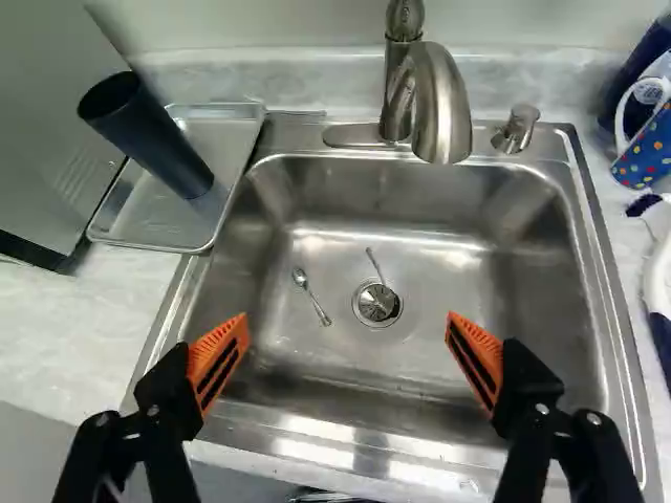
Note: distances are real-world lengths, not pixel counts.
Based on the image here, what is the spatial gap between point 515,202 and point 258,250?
49.5 cm

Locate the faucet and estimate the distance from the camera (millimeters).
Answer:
(440, 104), 201 millimeters

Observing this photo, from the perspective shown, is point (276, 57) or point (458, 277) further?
point (458, 277)

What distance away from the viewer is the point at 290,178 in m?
0.507

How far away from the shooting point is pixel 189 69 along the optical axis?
467 mm

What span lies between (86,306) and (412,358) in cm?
56.5

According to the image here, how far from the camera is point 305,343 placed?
0.539 m

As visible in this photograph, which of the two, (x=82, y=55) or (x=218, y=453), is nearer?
(x=218, y=453)

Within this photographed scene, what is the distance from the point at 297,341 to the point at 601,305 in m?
0.500

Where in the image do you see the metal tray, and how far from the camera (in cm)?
(217, 135), 49.4 cm

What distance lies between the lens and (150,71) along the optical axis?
47.8 cm

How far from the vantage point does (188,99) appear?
51.8cm

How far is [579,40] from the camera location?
0.363 m

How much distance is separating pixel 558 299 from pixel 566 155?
0.239 meters

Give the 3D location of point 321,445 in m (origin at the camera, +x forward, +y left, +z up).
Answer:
(0.283, 0.026, -0.209)

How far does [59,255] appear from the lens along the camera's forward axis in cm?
36.9

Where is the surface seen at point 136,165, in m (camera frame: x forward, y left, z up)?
(0.458, 0.385, 0.180)

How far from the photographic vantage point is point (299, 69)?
444mm

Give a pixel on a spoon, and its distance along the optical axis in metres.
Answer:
(311, 297), 0.573 metres

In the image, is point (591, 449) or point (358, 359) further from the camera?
point (358, 359)

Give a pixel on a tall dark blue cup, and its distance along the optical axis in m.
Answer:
[157, 141], 0.337 m
